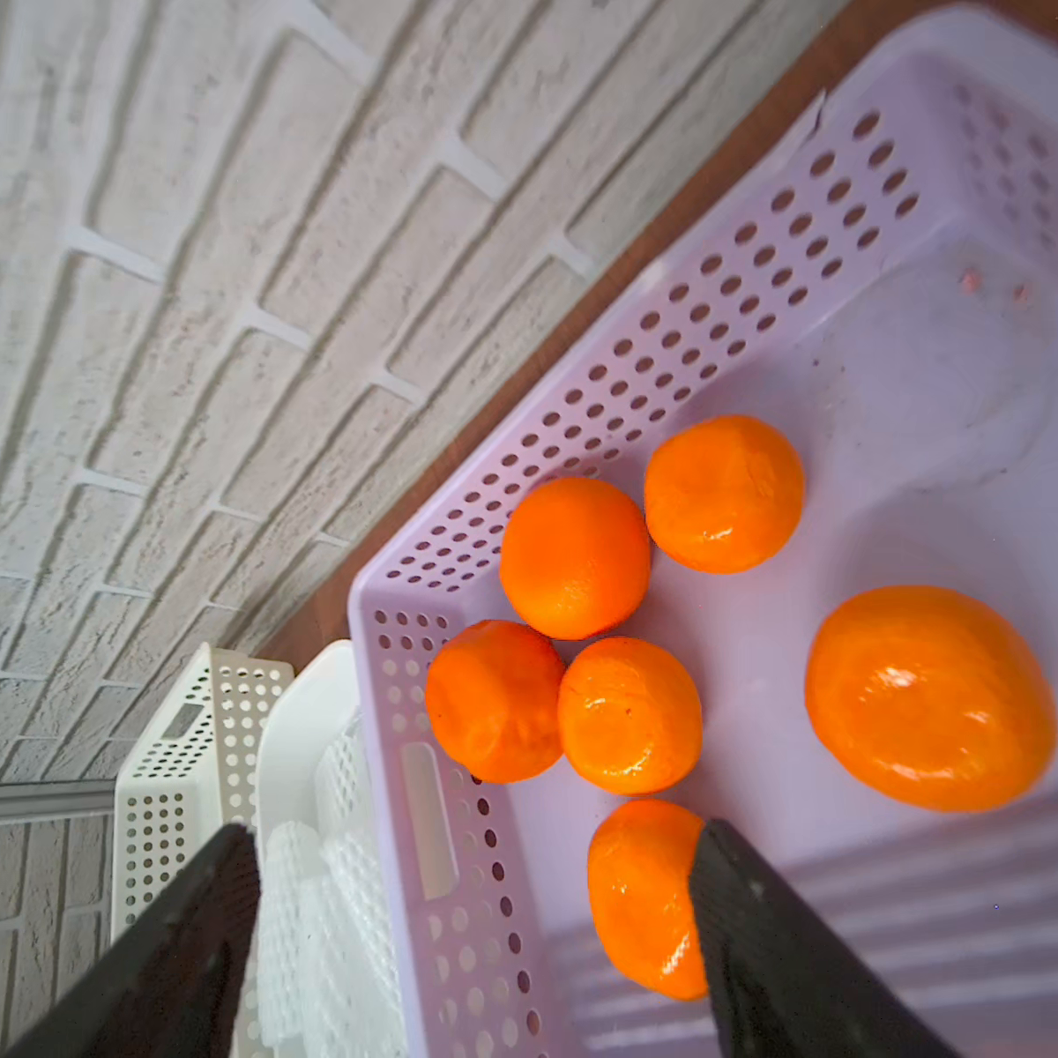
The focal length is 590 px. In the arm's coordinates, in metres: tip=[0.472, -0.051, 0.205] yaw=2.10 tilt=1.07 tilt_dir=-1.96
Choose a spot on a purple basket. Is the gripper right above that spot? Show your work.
Purple basket: at (666, 319)
Where the gripper would land: (863, 783)
Gap right in the image ≈ -0.028 m
Gap up in the image ≈ 0.168 m
Image right, in the arm's axes = (cos(yaw), sin(yaw)) = (cos(2.10), sin(2.10)) = (-0.505, 0.863)
Image up, in the arm's axes = (-sin(yaw), cos(yaw)) = (-0.863, -0.505)
Move = gap right × image right + gap up × image up = -0.028 × (-0.505, 0.863) + 0.168 × (-0.863, -0.505) = (-0.131, -0.109) m
Goal = tip + move = (0.472, -0.051) + (-0.131, -0.109) = (0.341, -0.160) m
Length of the move = √((-0.131)² + (-0.109)²) = 0.170 m
Lined up (within 0.02 m)? 0.170 ≥ 0.02, so no
